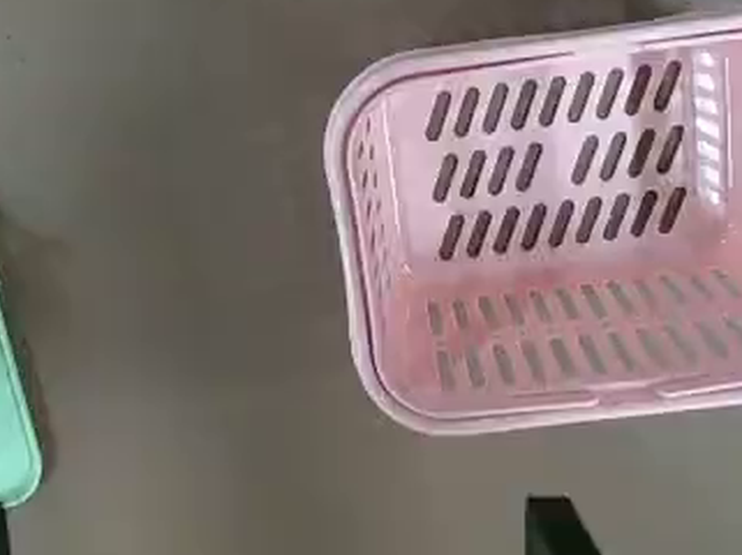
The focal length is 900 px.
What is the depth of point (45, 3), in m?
0.571
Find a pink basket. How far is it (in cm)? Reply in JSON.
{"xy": [632, 220], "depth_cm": 58.7}
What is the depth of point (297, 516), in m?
0.658
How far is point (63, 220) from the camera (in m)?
0.609
